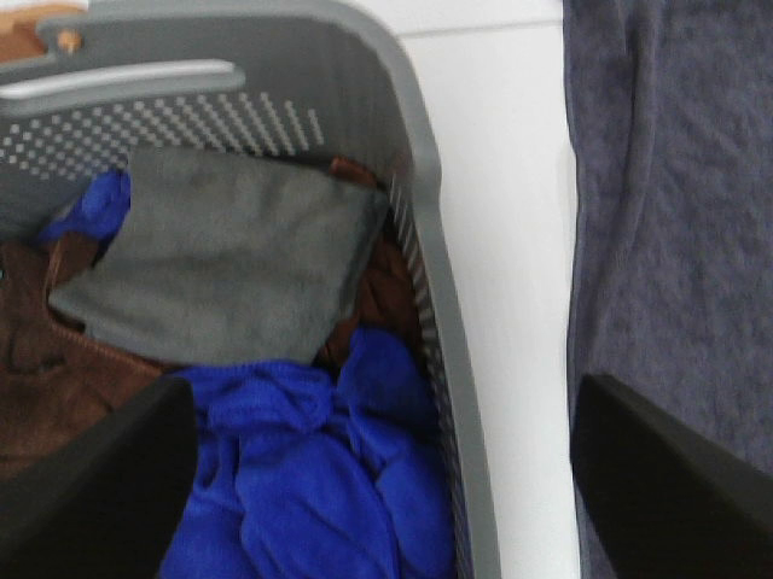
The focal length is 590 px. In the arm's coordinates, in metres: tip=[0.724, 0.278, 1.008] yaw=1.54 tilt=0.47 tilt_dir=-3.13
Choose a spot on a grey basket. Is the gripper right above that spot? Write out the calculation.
Grey basket: pixel (423, 241)
Where the gripper would land: (384, 358)
Gap right in the picture ≈ 0.015 m
Gap up in the picture ≈ 0.053 m
Picture right, in the arm's axes = (cos(yaw), sin(yaw)) = (cos(1.54), sin(1.54)) = (0.031, 1.000)
Picture up, in the arm's axes = (-sin(yaw), cos(yaw)) = (-1.000, 0.031)
Move = gap right × picture right + gap up × picture up = 0.015 × (0.031, 1.000) + 0.053 × (-1.000, 0.031) = (-0.053, 0.017) m
Target = tip + move = (0.724, 0.278) + (-0.053, 0.017) = (0.671, 0.295) m
Distance to move = √((-0.053)² + 0.017²) = 0.056 m
Lined up (within 0.02 m)? 0.056 ≥ 0.02, so no
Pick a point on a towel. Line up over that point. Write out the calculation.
Towel: pixel (678, 204)
Where the gripper would land: (384, 358)
Gap right in the picture ≈ 0.200 m
Gap up in the picture ≈ 0.104 m
Picture right, in the arm's axes = (cos(yaw), sin(yaw)) = (cos(1.54), sin(1.54)) = (0.031, 1.000)
Picture up, in the arm's axes = (-sin(yaw), cos(yaw)) = (-1.000, 0.031)
Move = gap right × picture right + gap up × picture up = 0.200 × (0.031, 1.000) + 0.104 × (-1.000, 0.031) = (-0.098, 0.203) m
Target = tip + move = (0.724, 0.278) + (-0.098, 0.203) = (0.626, 0.481) m
Distance to move = √((-0.098)² + 0.203²) = 0.225 m
Lined up to begin with (within 0.02 m)? 0.225 ≥ 0.02, so no
